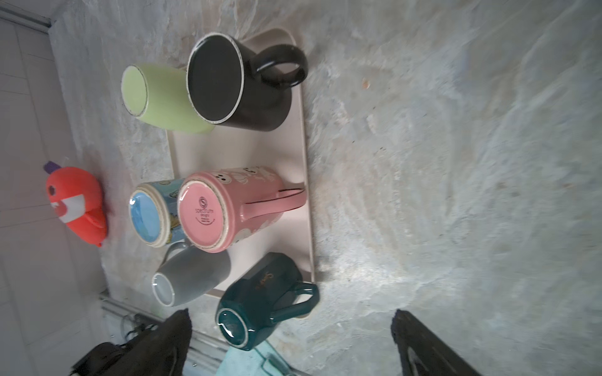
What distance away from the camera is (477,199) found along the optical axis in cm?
21.7

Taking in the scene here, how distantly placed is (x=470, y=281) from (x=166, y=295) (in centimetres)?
40.0

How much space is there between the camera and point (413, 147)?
9.28 inches

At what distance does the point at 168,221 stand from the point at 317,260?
0.211 m

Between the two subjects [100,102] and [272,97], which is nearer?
[272,97]

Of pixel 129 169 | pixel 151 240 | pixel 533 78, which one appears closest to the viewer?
pixel 533 78

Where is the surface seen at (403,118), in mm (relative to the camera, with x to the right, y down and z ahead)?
(125, -84, 236)

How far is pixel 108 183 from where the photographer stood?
545 mm

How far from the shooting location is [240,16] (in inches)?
12.08

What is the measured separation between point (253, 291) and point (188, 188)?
13.5 centimetres

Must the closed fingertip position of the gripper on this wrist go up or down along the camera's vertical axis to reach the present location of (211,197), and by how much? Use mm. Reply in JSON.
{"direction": "up", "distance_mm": 52}

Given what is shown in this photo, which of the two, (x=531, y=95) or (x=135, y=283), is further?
(x=135, y=283)

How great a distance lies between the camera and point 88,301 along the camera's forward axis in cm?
67.2

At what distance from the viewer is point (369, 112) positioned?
25.0 centimetres

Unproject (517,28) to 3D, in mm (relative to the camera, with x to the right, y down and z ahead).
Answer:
(200, -141, 187)

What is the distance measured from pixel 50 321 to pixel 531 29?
1.095 metres

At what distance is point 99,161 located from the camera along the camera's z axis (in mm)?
549

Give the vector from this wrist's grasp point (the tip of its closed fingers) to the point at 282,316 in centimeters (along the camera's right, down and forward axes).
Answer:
(-1.1, 7.7, 15.1)

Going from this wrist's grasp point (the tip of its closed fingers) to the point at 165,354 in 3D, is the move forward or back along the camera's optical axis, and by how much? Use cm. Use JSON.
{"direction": "back", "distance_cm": 2.0}

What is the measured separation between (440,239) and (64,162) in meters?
0.924

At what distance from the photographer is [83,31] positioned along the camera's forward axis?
488 mm

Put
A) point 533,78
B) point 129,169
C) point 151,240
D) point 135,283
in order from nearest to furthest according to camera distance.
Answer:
point 533,78
point 151,240
point 129,169
point 135,283

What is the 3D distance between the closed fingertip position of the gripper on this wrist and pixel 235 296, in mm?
169

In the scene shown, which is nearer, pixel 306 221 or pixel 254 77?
pixel 254 77

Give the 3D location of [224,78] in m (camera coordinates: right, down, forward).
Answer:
(-0.070, -0.117, 0.219)

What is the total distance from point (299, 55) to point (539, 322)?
13.67 inches

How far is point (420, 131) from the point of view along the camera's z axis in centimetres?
23.0
